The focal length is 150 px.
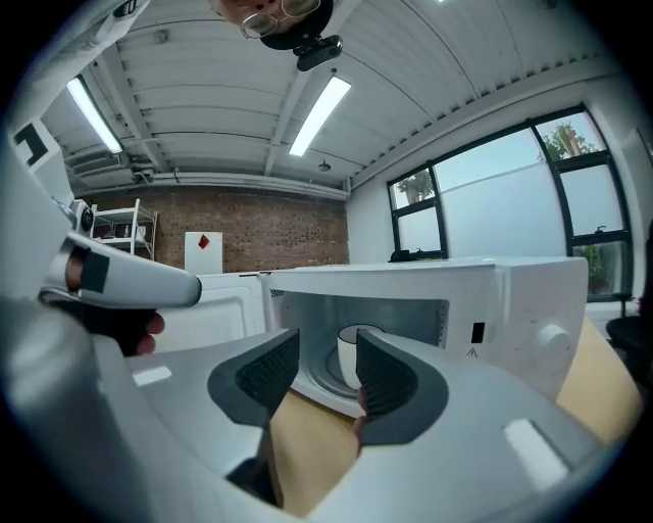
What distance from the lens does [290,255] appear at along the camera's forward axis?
289.2 centimetres

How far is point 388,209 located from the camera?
2.556m

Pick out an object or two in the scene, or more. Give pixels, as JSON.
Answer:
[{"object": "turntable", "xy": [318, 376]}, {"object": "white cup", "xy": [347, 351]}]

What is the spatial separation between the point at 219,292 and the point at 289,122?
2.291 metres

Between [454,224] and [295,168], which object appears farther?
[295,168]

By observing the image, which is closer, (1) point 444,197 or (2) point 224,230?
(1) point 444,197

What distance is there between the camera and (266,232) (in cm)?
269.8

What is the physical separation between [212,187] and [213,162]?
0.436m

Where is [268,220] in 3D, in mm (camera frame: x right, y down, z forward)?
(-1092, -748, 2719)

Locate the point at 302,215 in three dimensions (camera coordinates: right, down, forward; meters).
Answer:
(-0.505, -0.915, 3.021)

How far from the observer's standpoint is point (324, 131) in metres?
1.775

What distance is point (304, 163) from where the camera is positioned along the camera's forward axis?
2.484 metres

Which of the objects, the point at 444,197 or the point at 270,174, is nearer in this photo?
the point at 444,197

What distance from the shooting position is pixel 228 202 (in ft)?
7.820

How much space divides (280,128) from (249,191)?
1421mm

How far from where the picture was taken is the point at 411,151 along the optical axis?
189.2 cm

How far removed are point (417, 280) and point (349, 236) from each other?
11.085ft

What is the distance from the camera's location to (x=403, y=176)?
7.554ft
